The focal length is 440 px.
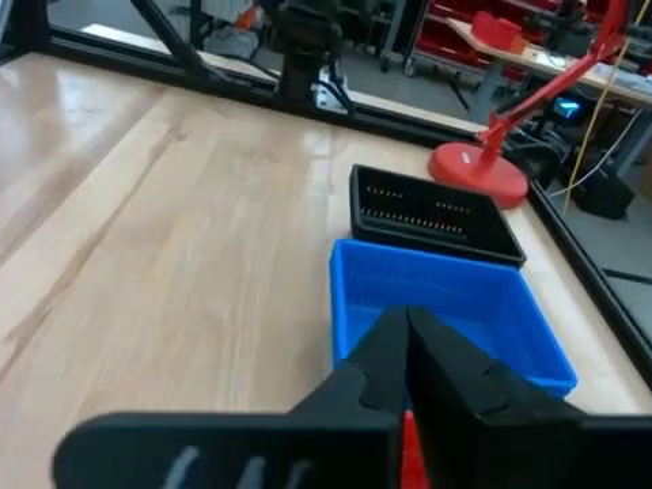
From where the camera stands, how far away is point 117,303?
324 mm

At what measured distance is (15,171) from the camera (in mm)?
413

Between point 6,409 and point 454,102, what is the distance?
3.687 meters

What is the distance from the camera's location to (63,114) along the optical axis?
1.675 feet

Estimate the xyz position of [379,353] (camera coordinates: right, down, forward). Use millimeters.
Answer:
(9, 19, 76)

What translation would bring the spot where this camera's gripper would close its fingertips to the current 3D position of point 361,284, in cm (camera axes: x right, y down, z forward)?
(0.9, 1.2, 23.3)

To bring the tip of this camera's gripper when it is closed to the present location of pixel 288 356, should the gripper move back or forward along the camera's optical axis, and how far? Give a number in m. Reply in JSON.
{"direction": "forward", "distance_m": 0.210}

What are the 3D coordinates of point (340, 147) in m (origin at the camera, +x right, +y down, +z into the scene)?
(0.021, -0.134, 0.611)

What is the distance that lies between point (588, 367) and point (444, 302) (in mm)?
154

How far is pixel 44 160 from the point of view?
1.429ft

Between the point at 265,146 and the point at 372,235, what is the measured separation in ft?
0.867

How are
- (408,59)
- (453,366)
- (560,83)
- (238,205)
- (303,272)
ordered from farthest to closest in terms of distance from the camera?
(408,59)
(560,83)
(238,205)
(303,272)
(453,366)

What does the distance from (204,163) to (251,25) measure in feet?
9.020

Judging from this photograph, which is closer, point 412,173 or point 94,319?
point 94,319

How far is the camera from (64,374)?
0.274 meters

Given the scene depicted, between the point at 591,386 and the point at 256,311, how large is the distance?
0.288m

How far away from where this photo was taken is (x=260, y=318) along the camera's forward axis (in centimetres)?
34.0

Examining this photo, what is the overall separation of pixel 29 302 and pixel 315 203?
271 millimetres

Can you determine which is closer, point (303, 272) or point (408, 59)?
point (303, 272)

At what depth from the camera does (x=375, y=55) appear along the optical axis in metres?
3.825

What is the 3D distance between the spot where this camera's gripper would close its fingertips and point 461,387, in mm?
45

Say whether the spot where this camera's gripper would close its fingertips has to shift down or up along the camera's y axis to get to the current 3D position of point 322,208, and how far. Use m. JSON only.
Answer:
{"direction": "up", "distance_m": 0.058}

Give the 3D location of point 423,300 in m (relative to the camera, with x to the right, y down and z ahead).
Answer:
(0.079, 0.045, 0.351)

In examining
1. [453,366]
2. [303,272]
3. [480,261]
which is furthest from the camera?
[303,272]

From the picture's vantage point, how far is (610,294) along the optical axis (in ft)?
1.457

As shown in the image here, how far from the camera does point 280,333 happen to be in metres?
0.333

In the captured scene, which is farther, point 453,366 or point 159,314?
point 159,314
